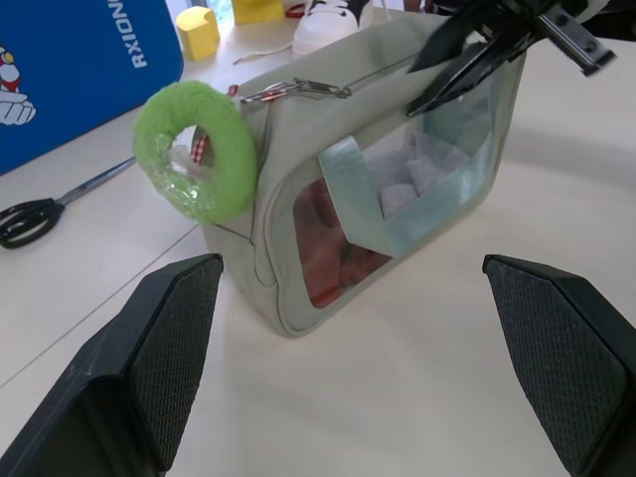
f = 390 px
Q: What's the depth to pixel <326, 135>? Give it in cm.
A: 18.5 cm
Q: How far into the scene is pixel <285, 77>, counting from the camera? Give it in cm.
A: 21.5 cm
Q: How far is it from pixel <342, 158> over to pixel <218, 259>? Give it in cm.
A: 11.1 cm
